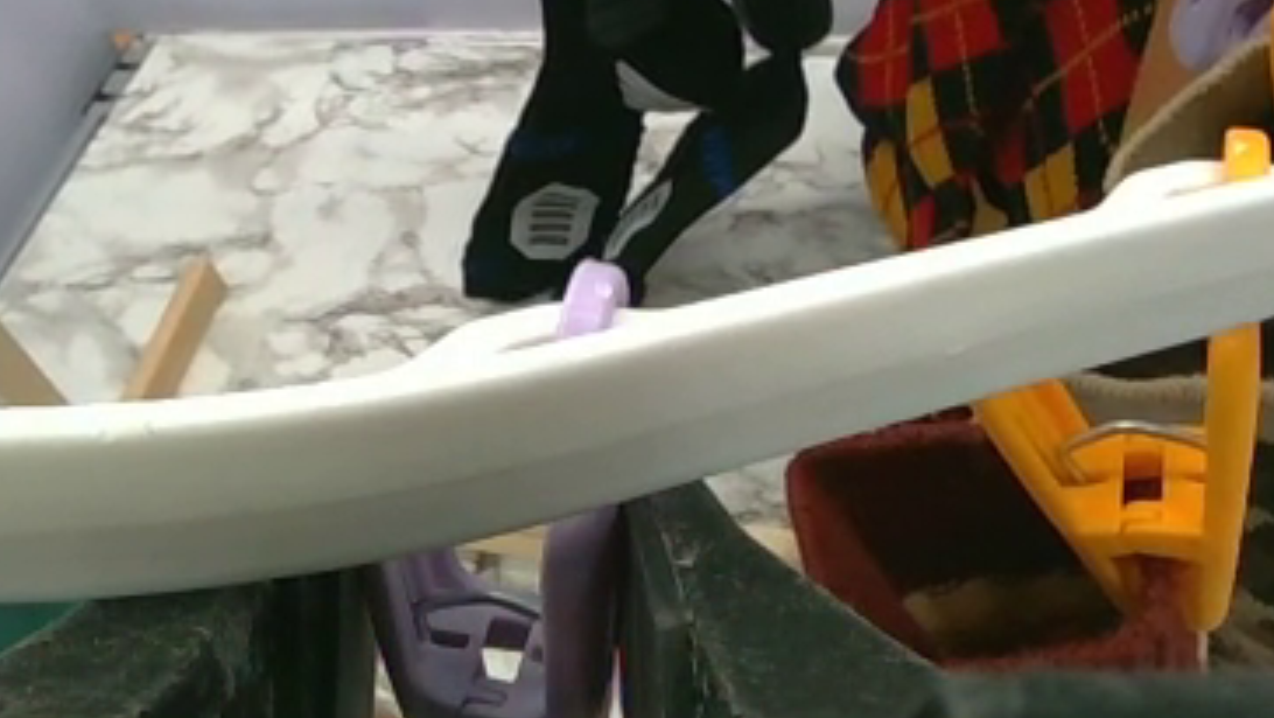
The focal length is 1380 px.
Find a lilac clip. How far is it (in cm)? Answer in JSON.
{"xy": [439, 618], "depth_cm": 12.6}
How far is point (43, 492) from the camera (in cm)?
8.8
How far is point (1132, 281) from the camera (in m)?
0.13
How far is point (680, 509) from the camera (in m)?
0.11
